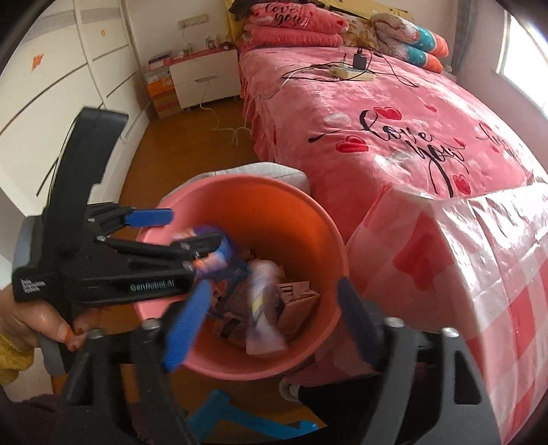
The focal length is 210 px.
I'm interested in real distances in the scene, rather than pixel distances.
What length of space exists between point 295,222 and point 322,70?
686 mm

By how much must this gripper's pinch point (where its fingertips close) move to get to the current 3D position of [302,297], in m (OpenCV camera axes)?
(0.029, 0.046, 0.104)

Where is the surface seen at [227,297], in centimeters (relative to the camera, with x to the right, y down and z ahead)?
(-7.3, 10.6, 29.8)

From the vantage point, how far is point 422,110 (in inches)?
17.91

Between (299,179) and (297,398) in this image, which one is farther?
(297,398)

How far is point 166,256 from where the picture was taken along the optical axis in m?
0.123

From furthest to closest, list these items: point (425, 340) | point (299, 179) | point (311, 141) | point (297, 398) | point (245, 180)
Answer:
1. point (297, 398)
2. point (311, 141)
3. point (299, 179)
4. point (245, 180)
5. point (425, 340)

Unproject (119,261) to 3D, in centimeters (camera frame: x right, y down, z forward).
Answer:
(-8.5, 1.9, 9.0)

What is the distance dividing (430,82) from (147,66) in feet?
6.274

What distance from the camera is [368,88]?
519 millimetres

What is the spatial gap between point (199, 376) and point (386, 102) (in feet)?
3.350

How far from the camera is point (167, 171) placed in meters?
1.007

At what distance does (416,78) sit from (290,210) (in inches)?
44.25

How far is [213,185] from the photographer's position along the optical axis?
0.752 ft

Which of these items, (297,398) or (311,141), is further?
(297,398)

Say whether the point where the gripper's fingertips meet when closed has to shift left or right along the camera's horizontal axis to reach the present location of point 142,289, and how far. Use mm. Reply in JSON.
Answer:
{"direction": "left", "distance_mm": 74}

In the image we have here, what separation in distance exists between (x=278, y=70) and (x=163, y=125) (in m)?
1.136

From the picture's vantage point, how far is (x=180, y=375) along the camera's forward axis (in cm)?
52.6

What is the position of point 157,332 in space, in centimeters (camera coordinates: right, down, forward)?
(-4.6, 4.2, 6.5)

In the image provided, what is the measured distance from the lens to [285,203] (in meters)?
0.234

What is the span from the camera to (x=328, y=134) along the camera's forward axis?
34.4 cm

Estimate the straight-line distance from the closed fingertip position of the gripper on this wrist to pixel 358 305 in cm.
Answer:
5.7

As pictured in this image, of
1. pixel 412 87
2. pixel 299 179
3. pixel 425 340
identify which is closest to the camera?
pixel 425 340

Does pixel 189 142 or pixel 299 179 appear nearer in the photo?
pixel 299 179

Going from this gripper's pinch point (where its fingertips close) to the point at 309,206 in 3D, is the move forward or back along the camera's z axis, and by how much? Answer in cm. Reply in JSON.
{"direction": "forward", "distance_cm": 8.1}

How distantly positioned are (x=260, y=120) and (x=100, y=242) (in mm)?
739

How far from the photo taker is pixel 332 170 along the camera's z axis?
31.1cm
